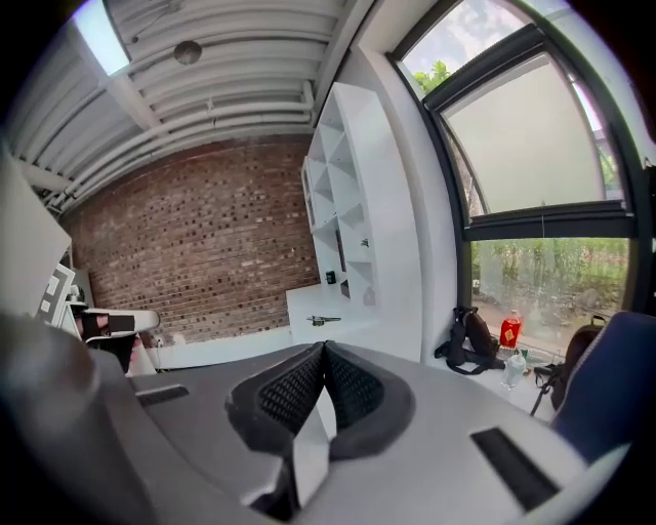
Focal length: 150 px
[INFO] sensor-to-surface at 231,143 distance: 125.4 centimetres
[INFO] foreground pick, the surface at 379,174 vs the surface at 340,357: the surface at 340,357
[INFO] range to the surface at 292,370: 6.7 centimetres
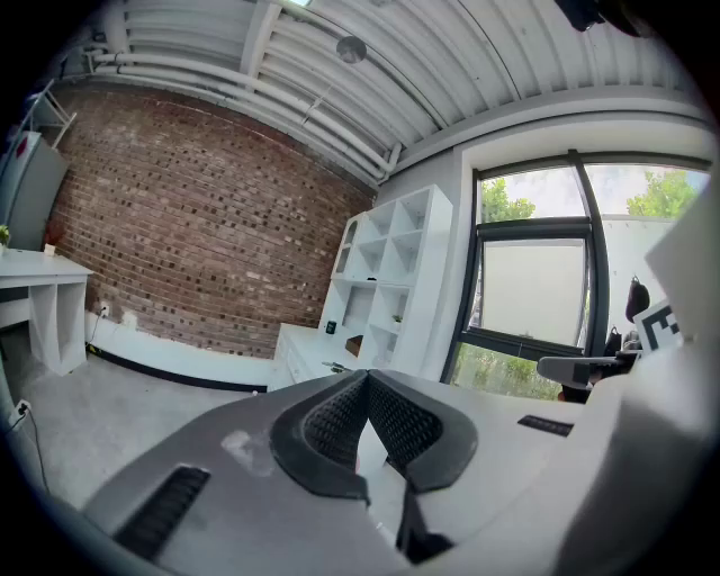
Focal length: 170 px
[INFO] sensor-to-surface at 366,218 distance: 143.6 centimetres
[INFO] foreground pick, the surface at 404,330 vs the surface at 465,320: the surface at 404,330
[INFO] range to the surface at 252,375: 130.4 centimetres
